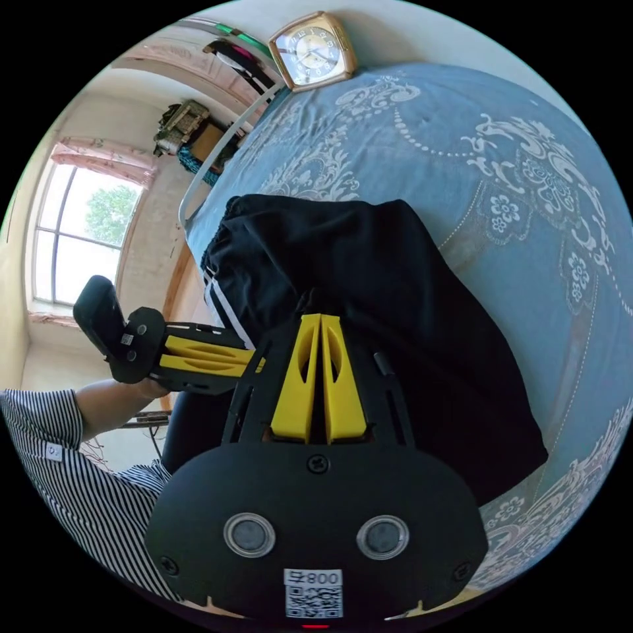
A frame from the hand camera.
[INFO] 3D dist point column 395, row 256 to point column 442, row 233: 7.6 cm.
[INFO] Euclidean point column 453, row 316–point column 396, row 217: 12.9 cm.
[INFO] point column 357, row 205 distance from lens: 21.7 cm.
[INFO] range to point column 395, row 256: 18.6 cm.
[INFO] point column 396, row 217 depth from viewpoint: 18.9 cm.
